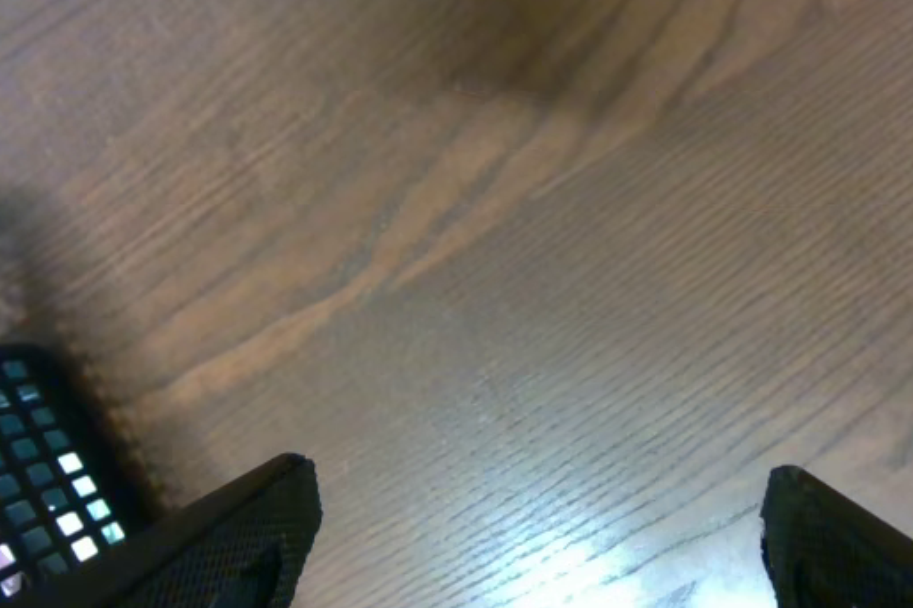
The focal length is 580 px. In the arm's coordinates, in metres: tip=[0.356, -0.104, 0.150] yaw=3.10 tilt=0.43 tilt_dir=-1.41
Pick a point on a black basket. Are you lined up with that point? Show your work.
Black basket: at (57, 502)
Where the gripper would land: (572, 369)
Offset right in the picture ≈ -0.214 m
Offset up in the picture ≈ -0.055 m
Picture right, in the arm's axes = (cos(yaw), sin(yaw)) = (cos(3.10), sin(3.10)) = (-0.999, 0.042)
Picture up, in the arm's axes = (-sin(yaw), cos(yaw)) = (-0.042, -0.999)
Move = offset right × picture right + offset up × picture up = -0.214 × (-0.999, 0.042) + (-0.055) × (-0.042, -0.999) = (0.216, 0.046) m
Goal = tip + move = (0.356, -0.104) + (0.216, 0.046) = (0.572, -0.058) m
Length of the move = √(0.216² + 0.046²) = 0.221 m
Lined up (within 0.02 m)? 0.221 ≥ 0.02, so no
